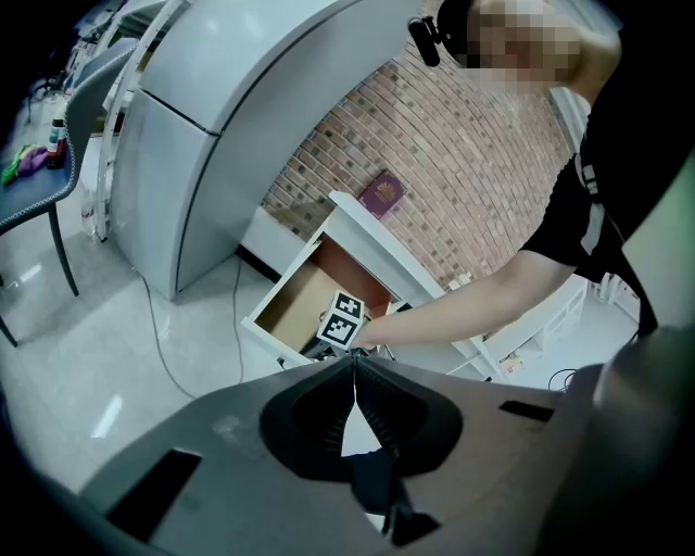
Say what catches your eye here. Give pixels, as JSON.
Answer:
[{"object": "floor", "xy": [97, 357]}]

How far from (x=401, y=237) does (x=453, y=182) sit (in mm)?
433

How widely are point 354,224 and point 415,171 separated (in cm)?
66.4

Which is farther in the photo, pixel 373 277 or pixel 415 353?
pixel 415 353

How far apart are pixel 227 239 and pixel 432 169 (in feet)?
3.665

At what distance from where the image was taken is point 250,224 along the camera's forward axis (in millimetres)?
837

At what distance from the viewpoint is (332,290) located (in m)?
0.511

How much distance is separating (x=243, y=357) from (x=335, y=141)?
43.35 inches

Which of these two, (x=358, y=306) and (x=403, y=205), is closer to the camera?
(x=358, y=306)

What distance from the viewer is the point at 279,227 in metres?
0.877

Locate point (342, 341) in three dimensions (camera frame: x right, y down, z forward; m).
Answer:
(-0.017, 0.118, 0.292)

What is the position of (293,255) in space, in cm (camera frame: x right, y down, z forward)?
(-35.0, -13.4, 95.0)

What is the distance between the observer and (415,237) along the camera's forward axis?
91.4 centimetres

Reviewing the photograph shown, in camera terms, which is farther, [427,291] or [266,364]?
[266,364]

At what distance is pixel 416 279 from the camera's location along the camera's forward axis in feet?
1.213

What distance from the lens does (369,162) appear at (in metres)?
0.730

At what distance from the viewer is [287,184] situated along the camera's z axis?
78.4cm

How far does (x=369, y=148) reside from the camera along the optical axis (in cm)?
69.5
